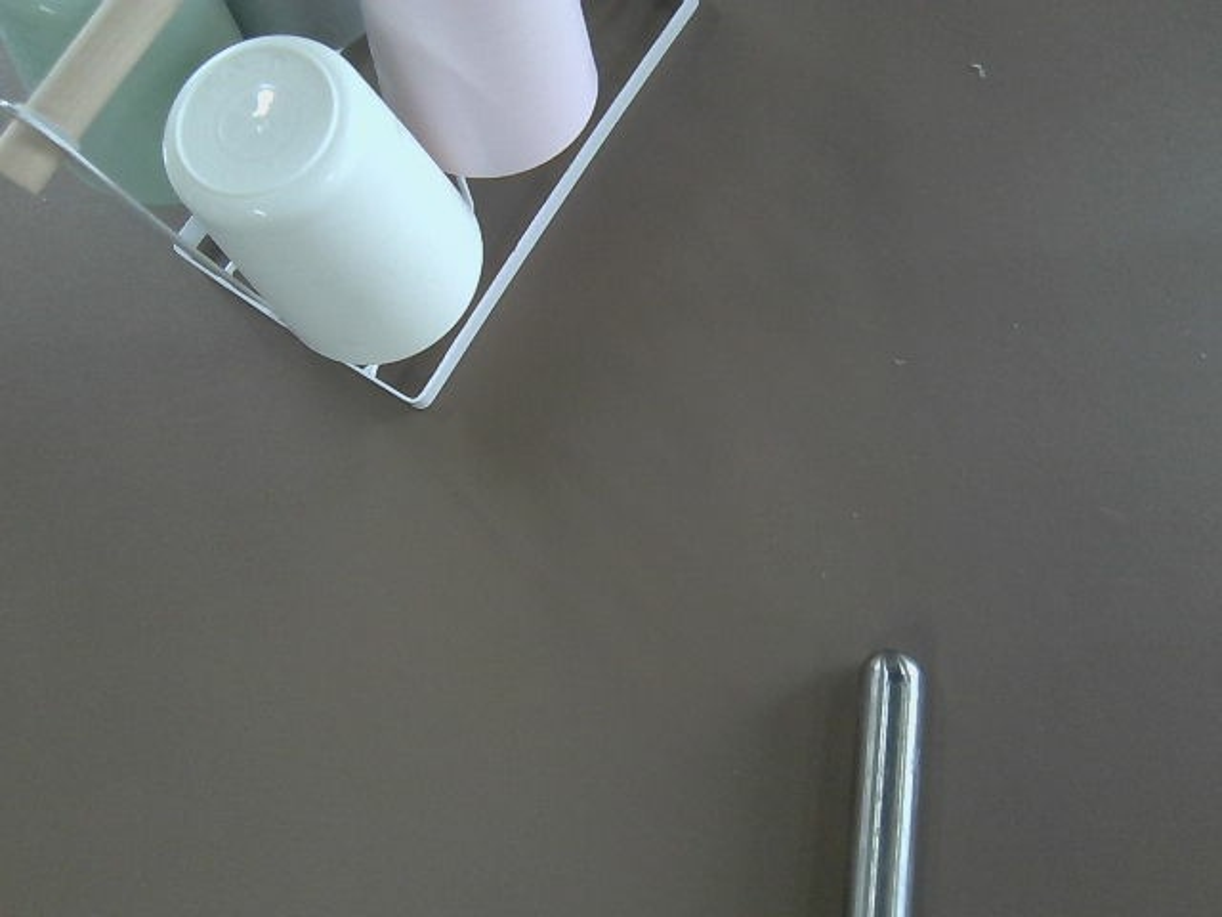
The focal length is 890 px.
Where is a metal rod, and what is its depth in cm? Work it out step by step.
Pixel: (892, 682)
Opposite edges: (860, 783), (917, 787)
Span in pixels = √((917 - 860)² + (787 - 783)²) = 57 px
Actual span ≈ 2.1 cm
Distance from the camera = focal length × actual span / span in pixels = 890 × 2.1 / 57 = 32.8 cm
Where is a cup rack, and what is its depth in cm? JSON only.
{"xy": [569, 170], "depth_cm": 39.2}
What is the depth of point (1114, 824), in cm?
34.5
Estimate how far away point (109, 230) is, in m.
0.401
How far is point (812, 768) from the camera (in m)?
0.353
